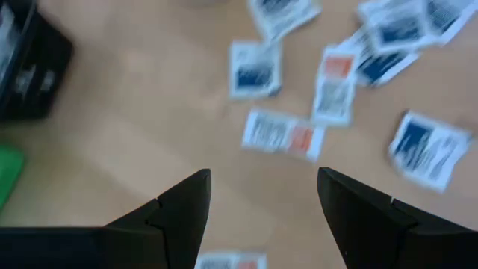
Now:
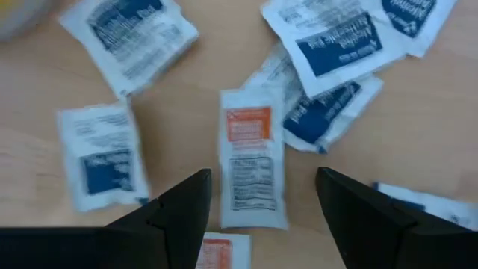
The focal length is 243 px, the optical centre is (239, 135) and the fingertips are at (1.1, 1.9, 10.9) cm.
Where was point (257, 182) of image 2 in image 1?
[334, 98]
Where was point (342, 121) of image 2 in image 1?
[392, 72]
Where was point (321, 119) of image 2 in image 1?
[377, 72]
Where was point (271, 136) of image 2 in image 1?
[347, 75]
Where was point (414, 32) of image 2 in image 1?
[445, 29]
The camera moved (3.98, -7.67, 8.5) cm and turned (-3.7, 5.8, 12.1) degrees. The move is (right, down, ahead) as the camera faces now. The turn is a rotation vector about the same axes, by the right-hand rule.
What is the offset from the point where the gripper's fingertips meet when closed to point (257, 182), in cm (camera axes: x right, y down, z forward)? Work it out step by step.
Same point in image 1: (334, 98)
Lens distortion: small
With the camera's turn undone = (334, 98) rotated by (3.7, -5.8, -12.1) degrees = (297, 67)
Disparity in y = 67 - 182 = -115 px
Pixels from centre = 67 - 135 = -68 px
Depth = (focal length * move down - pixels from centre * move ahead) / disparity = (243 * (-7.67) - (-68) * 8.5) / (-115) = (-1863.81 - (-578)) / (-115) = -1285.81 / (-115) = 11.2 cm
Right of the camera = (x - centre x) * depth / focal length = (257 - 239) * 11.2 / 243 = 0.8 cm
Down from the camera = (y - centre y) * depth / focal length = (182 - 135) * 11.2 / 243 = 2.2 cm
Offset = (right, down, depth) - fingertips = (0.8, 2.2, 11.2) - (1.1, 1.9, 10.9) = (-0.3, 0.3, 0.3) cm
Between the fingers? yes
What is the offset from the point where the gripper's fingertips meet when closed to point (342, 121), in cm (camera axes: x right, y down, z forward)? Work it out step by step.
Same point in image 1: (392, 72)
Lens distortion: small
With the camera's turn undone = (392, 72) rotated by (3.7, -5.8, -12.1) degrees = (345, 31)
Disparity in y = 31 - 121 = -90 px
Pixels from centre = 31 - 135 = -104 px
Depth = (focal length * move down - pixels from centre * move ahead) / disparity = (243 * (-7.67) - (-104) * 8.5) / (-90) = (-1863.81 - (-884)) / (-90) = -979.81 / (-90) = 10.9 cm
Right of the camera = (x - centre x) * depth / focal length = (342 - 239) * 10.9 / 243 = 4.6 cm
Down from the camera = (y - centre y) * depth / focal length = (121 - 135) * 10.9 / 243 = -0.6 cm
Offset = (right, down, depth) - fingertips = (4.6, -0.6, 10.9) - (1.1, 1.9, 10.9) = (3.5, -2.5, 0.0) cm
Between the fingers? no
